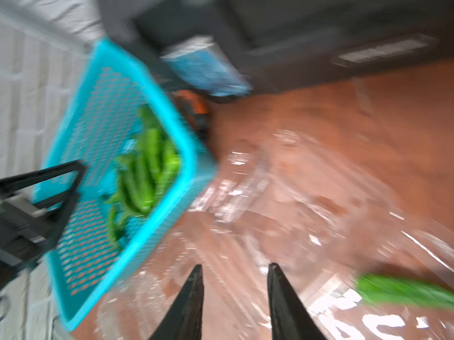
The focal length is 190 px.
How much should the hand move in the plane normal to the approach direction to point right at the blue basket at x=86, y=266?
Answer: Move 0.278 meters to the left and 0.211 meters down.
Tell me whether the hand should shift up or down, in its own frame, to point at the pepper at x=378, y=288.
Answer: In gripper coordinates, pointing straight at the pepper at x=378, y=288 requires the gripper to move down.
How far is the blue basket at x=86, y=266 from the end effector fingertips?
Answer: I estimate 0.388 meters.
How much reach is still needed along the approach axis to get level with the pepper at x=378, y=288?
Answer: 0.054 meters ahead.
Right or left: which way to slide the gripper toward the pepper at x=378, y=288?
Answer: Looks like right.
